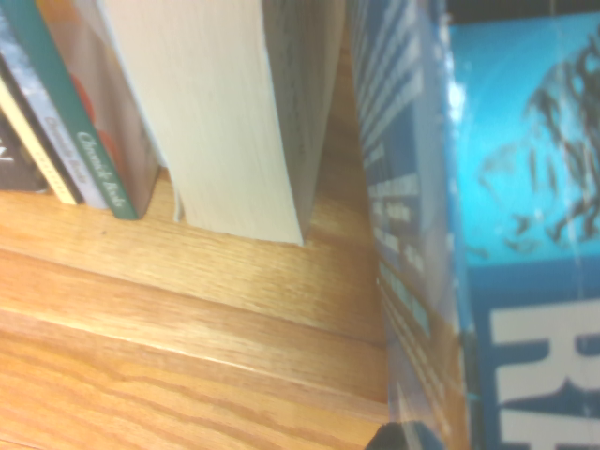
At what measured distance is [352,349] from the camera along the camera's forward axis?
173 mm

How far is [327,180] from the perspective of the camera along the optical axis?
20.5 cm

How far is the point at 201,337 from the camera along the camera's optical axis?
16.9 centimetres

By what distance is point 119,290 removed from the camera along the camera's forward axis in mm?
173

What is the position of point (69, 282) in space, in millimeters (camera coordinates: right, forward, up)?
(-70, 173, -19)

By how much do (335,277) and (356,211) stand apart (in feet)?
0.090

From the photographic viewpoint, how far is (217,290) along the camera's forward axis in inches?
6.97

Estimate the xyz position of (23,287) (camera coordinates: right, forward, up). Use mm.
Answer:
(-82, 171, -20)

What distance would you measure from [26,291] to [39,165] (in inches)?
1.48

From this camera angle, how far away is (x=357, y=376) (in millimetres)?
168

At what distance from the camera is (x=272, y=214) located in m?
0.176

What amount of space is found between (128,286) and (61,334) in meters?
0.024

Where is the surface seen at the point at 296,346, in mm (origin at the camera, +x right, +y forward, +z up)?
(-1, 171, -38)

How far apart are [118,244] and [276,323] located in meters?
0.056

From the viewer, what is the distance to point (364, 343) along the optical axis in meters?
0.174

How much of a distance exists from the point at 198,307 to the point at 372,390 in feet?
0.188

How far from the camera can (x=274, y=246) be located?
0.188m

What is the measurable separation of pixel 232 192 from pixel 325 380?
62 mm
